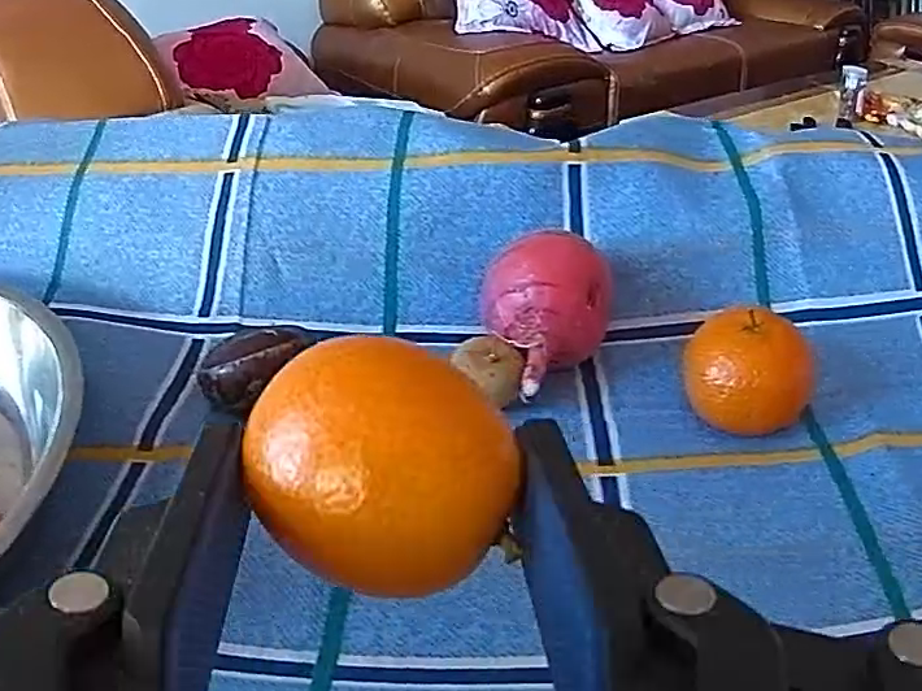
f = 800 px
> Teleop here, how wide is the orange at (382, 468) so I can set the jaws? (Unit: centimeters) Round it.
4 cm
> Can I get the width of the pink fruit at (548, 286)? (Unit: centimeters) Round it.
5 cm
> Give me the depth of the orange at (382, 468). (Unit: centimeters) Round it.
10 cm
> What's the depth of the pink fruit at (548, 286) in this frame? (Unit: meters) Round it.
0.28 m
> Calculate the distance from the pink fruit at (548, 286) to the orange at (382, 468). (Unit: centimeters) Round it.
19 cm
